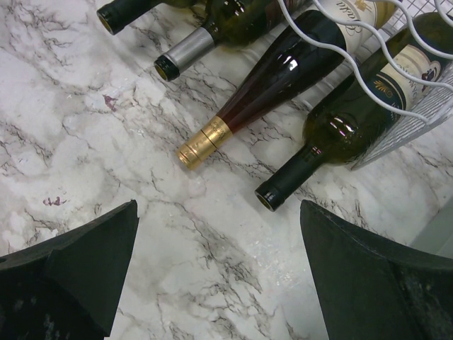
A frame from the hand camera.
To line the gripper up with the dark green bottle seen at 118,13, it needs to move 0.118 metres to the left.
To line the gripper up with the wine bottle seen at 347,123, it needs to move 0.126 metres to the right.
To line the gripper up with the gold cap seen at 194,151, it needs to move 0.030 metres to the left.
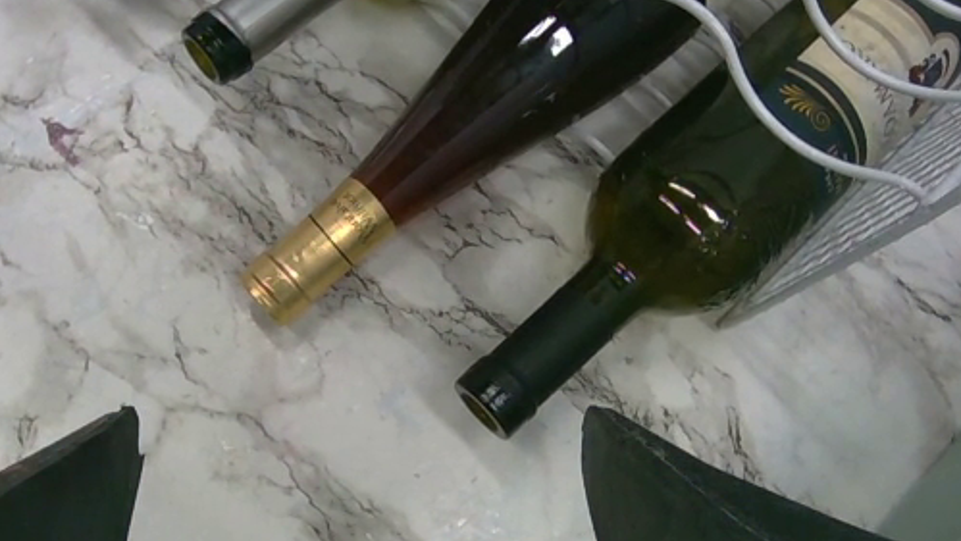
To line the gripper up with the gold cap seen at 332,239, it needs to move 0.015 metres to the left.
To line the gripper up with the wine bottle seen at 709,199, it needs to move 0.126 metres to the right.
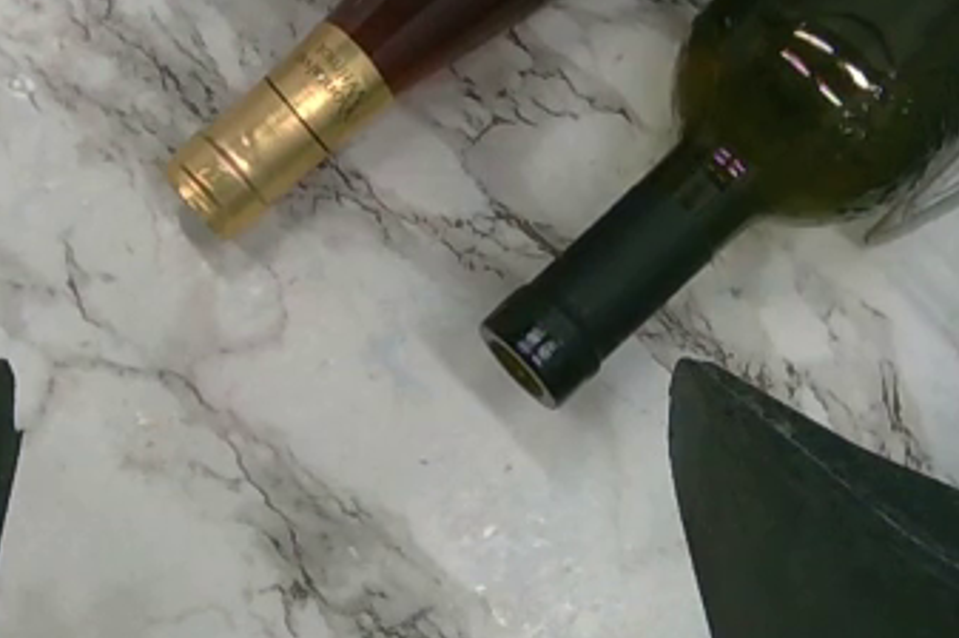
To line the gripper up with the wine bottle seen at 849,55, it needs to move 0.125 metres to the right.
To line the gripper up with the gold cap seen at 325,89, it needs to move 0.008 metres to the left.
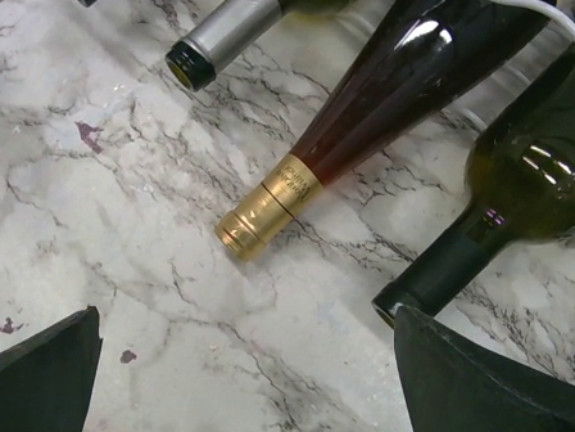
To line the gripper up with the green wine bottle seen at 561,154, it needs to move 0.152 metres to the right.
